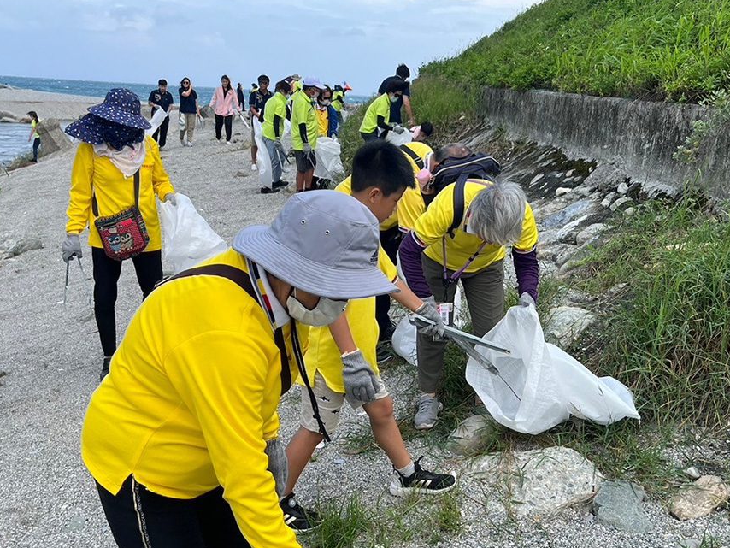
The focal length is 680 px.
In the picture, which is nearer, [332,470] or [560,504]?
[560,504]

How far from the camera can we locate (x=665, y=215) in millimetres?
4222

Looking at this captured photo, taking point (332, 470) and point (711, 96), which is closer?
point (332, 470)

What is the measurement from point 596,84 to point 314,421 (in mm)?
4771

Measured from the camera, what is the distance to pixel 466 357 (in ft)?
12.7

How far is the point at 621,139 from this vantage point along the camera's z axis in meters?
5.61

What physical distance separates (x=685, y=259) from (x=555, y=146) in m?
3.85

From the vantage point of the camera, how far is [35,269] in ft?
26.2

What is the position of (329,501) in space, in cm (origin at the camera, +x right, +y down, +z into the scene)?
(-16, 106, 312)

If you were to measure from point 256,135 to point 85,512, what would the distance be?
8.76m

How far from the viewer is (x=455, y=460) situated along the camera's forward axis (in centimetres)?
331

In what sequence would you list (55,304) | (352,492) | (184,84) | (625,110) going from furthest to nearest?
(184,84) → (55,304) → (625,110) → (352,492)

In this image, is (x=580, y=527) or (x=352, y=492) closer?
(x=580, y=527)

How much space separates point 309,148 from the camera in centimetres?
856

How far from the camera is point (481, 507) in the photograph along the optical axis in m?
2.90

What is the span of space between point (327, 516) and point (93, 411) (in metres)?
1.40

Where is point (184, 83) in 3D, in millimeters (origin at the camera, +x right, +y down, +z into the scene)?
(-4131, -4378, 16253)

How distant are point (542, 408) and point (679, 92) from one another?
3.15 m

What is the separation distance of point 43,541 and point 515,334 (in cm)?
236

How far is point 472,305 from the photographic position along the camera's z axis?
376cm

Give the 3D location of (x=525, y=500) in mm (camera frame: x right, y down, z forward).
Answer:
(695, 982, 2839)

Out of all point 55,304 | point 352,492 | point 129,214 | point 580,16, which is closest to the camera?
point 352,492

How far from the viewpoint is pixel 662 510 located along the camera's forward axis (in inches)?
105
